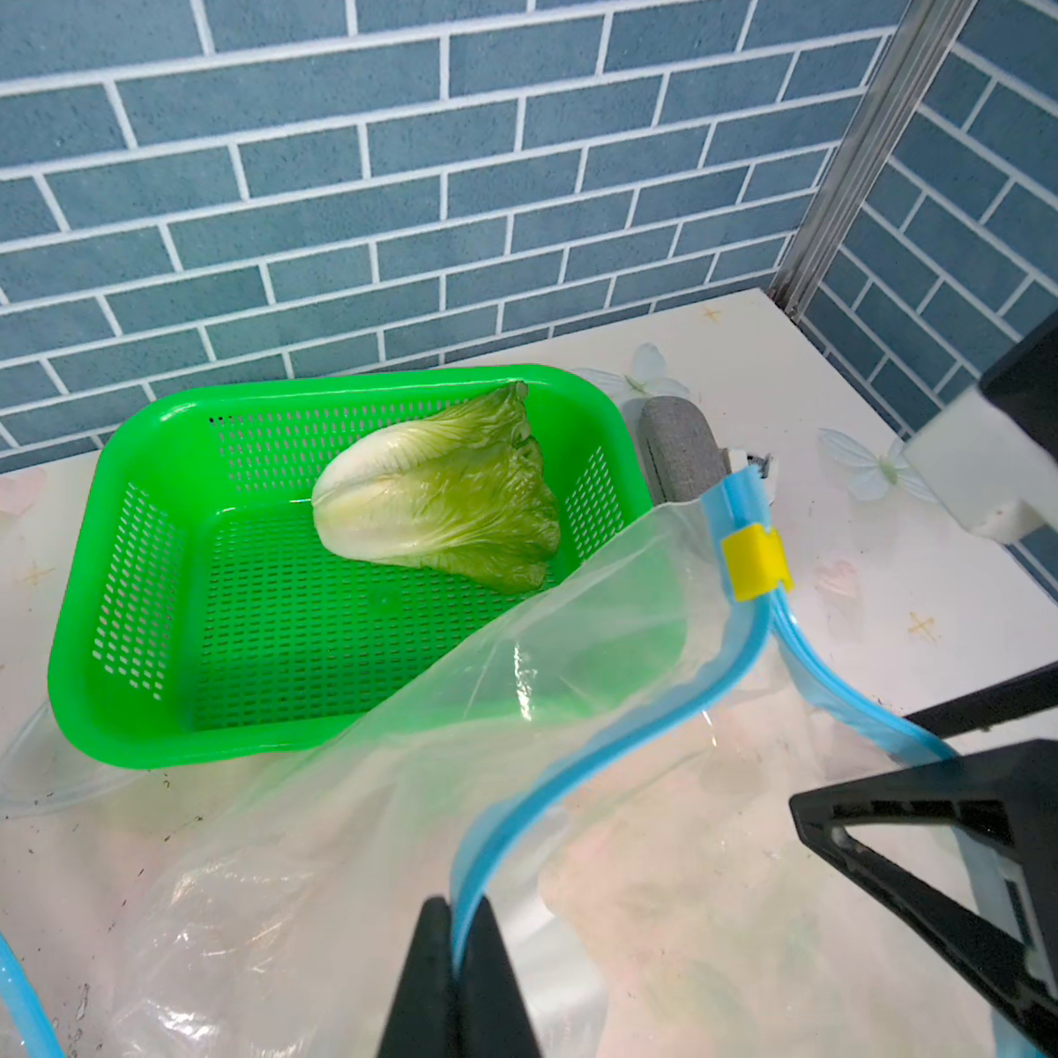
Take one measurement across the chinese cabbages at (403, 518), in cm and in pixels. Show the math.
Physical size ≈ 16.5 cm
Opposite edges: (321, 541), (545, 480)
Apparent size = √((545 − 321)² + (541 − 480)²) = 232 px
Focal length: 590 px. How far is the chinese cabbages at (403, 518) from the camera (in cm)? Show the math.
Depth = focal length × physical size / apparent size = 590 × 16.5 / 232 = 42.0 cm
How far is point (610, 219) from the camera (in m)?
0.55
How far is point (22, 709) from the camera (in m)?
0.42
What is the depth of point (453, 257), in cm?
52.8
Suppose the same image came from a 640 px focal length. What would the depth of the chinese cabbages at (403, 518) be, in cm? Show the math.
Depth = focal length × physical size / apparent size = 640 × 16.5 / 232 = 45.5 cm
